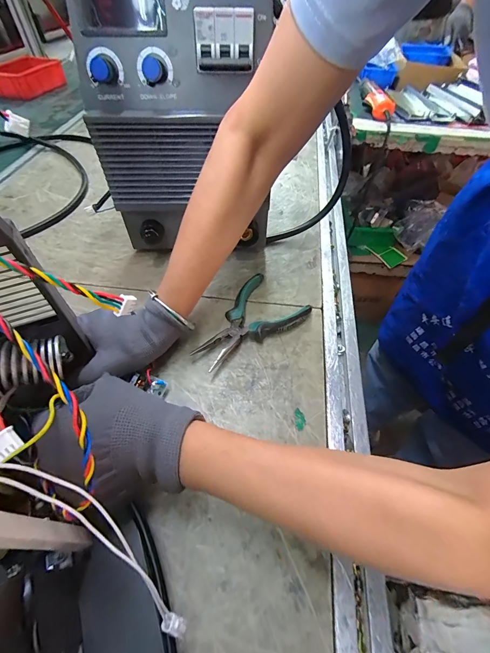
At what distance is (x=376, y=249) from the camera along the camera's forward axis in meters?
1.041

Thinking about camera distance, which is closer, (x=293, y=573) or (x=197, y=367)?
(x=293, y=573)

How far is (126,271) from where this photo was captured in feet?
1.450

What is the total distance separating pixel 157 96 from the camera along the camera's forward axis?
30.6 cm

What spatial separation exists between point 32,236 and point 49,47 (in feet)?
4.930

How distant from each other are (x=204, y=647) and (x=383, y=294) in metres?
1.152

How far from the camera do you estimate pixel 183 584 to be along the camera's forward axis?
0.747ft

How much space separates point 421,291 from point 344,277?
23.1 centimetres

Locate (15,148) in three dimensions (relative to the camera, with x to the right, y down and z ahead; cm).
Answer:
(-52.0, -40.4, 68.2)

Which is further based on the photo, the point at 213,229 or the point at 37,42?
the point at 37,42

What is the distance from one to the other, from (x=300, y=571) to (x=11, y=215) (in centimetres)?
66.6

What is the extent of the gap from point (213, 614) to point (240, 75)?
1.496ft

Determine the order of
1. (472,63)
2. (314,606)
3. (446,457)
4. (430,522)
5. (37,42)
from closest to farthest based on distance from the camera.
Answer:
(430,522) → (314,606) → (446,457) → (472,63) → (37,42)

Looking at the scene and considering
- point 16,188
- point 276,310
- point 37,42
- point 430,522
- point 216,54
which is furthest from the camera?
point 37,42

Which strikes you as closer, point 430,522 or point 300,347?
point 430,522

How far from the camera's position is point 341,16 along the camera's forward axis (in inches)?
7.17

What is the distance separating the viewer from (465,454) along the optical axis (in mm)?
637

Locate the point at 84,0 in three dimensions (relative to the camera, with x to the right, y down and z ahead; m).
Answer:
(-0.143, -0.290, 0.268)

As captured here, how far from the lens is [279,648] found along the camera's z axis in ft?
0.681

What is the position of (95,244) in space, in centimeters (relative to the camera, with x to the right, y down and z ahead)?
(-23.7, -13.1, 47.9)

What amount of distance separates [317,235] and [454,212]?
206 mm

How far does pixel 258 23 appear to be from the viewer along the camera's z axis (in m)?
0.277

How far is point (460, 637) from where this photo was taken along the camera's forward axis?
192 millimetres
